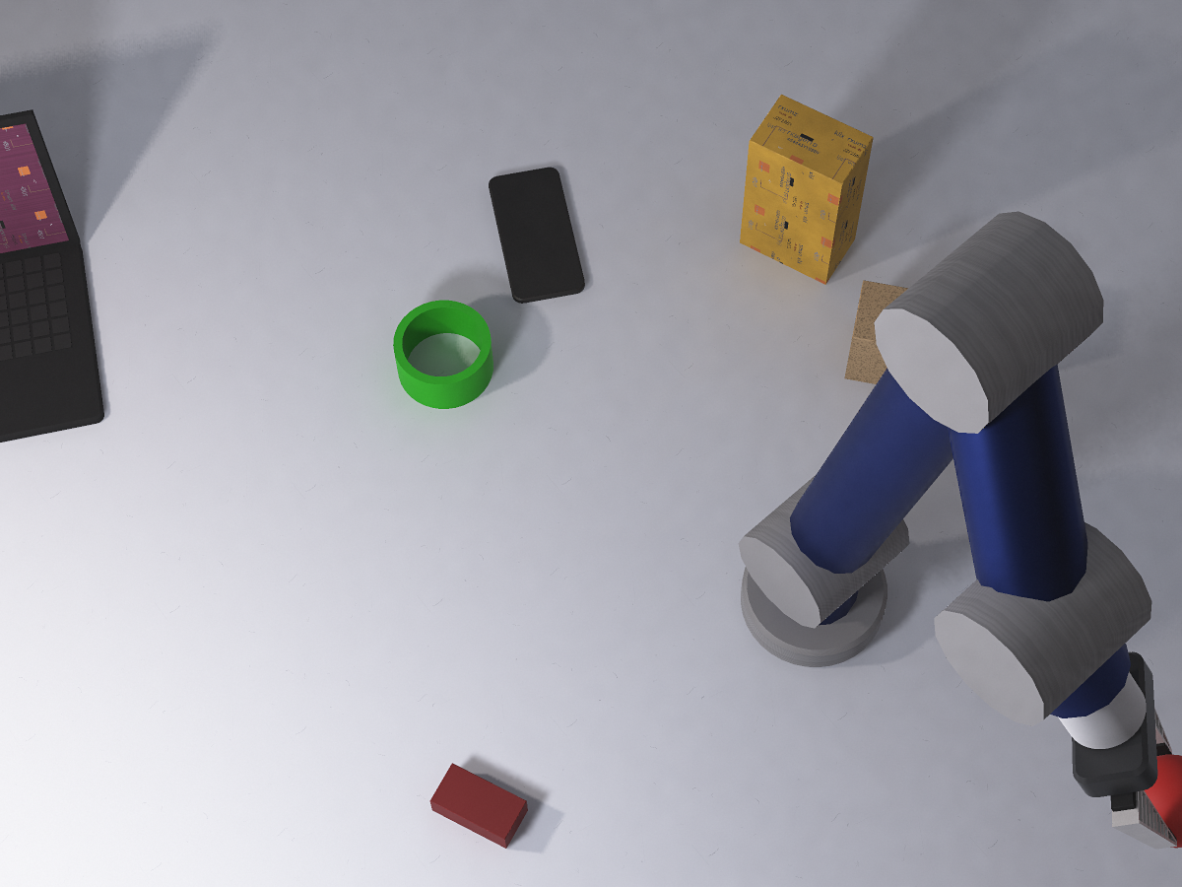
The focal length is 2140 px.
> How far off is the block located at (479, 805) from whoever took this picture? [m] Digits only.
1.84
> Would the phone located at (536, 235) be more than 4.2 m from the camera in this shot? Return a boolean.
False
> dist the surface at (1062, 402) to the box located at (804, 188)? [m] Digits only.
0.65
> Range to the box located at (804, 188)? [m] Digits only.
2.00
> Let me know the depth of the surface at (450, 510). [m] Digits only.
2.00
